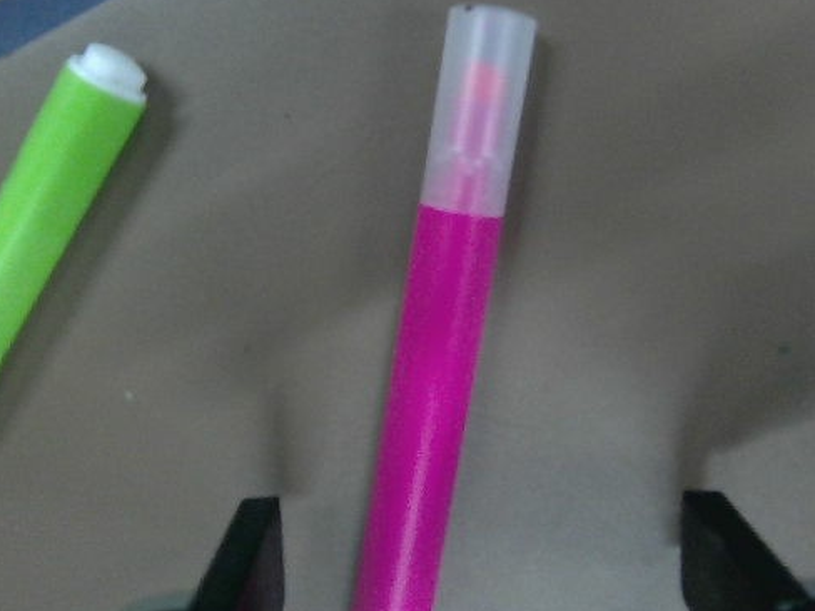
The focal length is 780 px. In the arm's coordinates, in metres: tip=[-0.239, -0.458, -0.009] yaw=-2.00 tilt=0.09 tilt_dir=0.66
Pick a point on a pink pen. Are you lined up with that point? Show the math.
Pink pen: at (445, 394)
Spot straight below the gripper: (477, 523)
Error right in the image ≈ -0.005 m
Error up in the image ≈ 0.032 m
Image right, in the arm's axes = (cos(yaw), sin(yaw)) = (cos(-2.00), sin(-2.00)) = (-0.416, -0.909)
Image up, in the arm's axes = (-sin(yaw), cos(yaw)) = (0.909, -0.416)
Move = error right × image right + error up × image up = -0.005 × (-0.416, -0.909) + 0.032 × (0.909, -0.416) = (0.031, -0.009) m
Goal = tip + move = (-0.239, -0.458) + (0.031, -0.009) = (-0.208, -0.467) m
Length of the move = √(0.031² + (-0.009)²) = 0.032 m
Lined up (within 0.02 m)? 0.032 ≥ 0.02, so no
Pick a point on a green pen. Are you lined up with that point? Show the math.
Green pen: at (9, 277)
Spot straight below the gripper: (477, 523)
Error right in the image ≈ -0.086 m
Error up in the image ≈ 0.054 m
Image right, in the arm's axes = (cos(yaw), sin(yaw)) = (cos(-2.00), sin(-2.00)) = (-0.416, -0.909)
Image up, in the arm's axes = (-sin(yaw), cos(yaw)) = (0.909, -0.416)
Move = error right × image right + error up × image up = -0.086 × (-0.416, -0.909) + 0.054 × (0.909, -0.416) = (0.085, 0.056) m
Goal = tip + move = (-0.239, -0.458) + (0.085, 0.056) = (-0.154, -0.402) m
Length of the move = √(0.085² + 0.056²) = 0.102 m
Lined up (within 0.02 m)? 0.102 ≥ 0.02, so no
